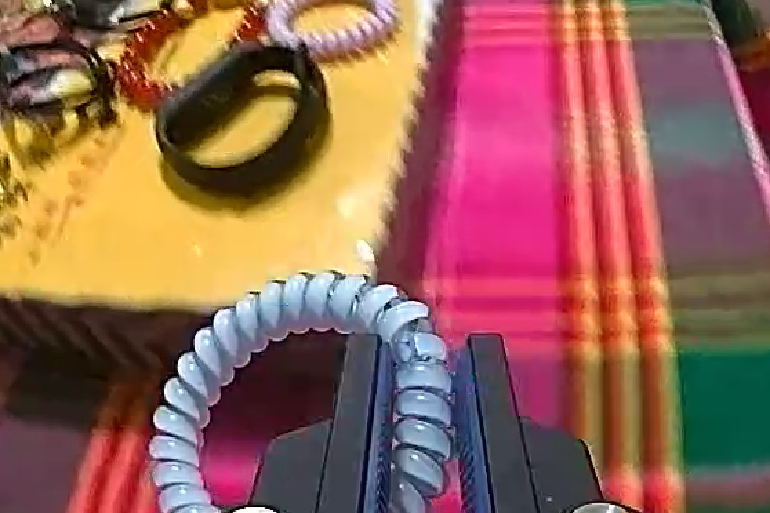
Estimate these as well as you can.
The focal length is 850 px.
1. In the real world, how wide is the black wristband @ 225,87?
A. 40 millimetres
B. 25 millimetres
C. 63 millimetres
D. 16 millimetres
C.
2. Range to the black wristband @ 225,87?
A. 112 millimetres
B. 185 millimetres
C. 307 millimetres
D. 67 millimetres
C.
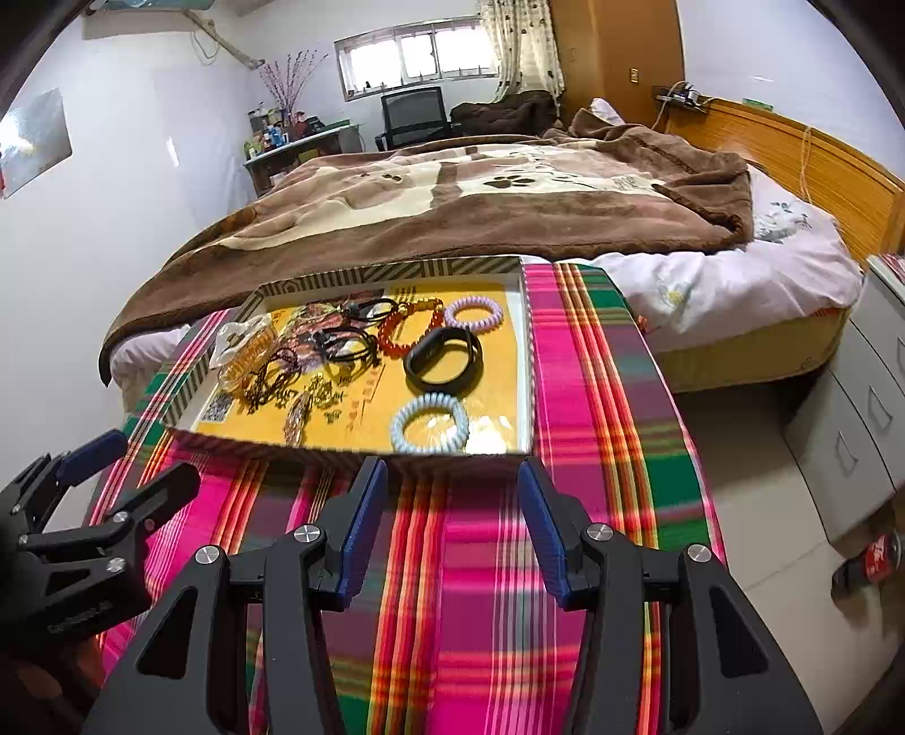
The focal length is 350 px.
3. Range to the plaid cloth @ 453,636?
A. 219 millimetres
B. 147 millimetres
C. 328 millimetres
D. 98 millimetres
B.
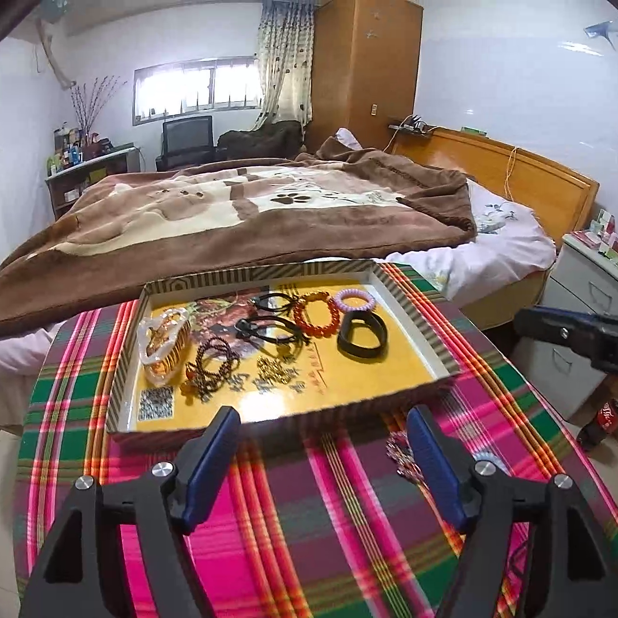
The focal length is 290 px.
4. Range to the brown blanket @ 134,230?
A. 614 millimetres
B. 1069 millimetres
A.
